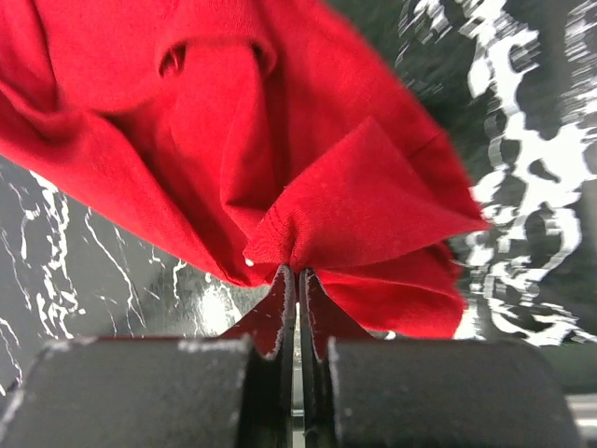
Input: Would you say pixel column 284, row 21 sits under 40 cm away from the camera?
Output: Yes
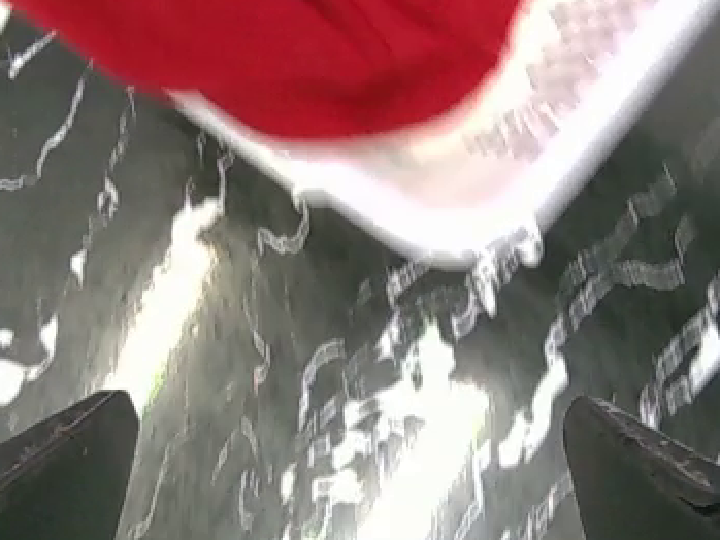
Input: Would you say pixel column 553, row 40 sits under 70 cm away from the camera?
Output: Yes
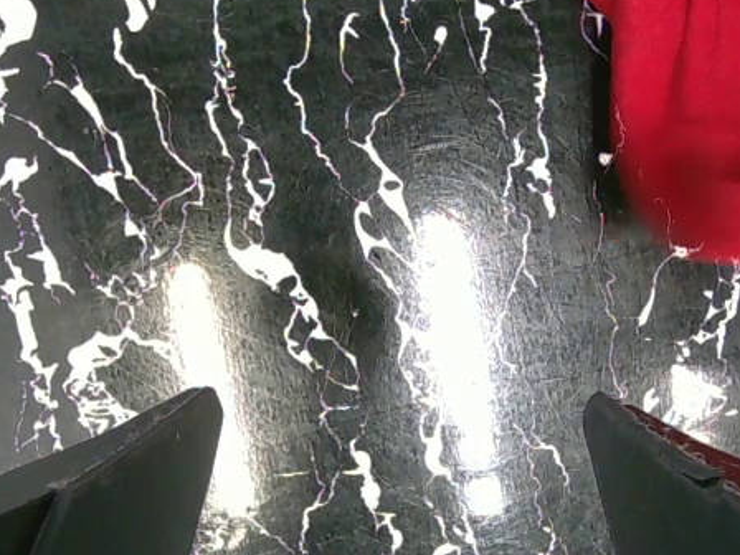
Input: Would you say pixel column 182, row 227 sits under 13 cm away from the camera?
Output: No
